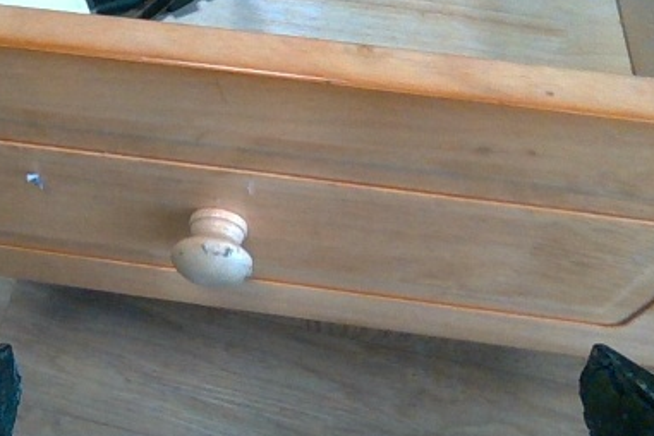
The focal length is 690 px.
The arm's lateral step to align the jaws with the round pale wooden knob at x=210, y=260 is 15 millimetres to the left.
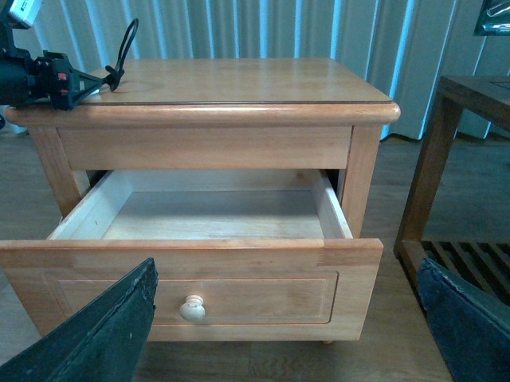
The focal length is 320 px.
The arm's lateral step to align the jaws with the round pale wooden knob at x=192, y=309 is 71 millimetres to the left.
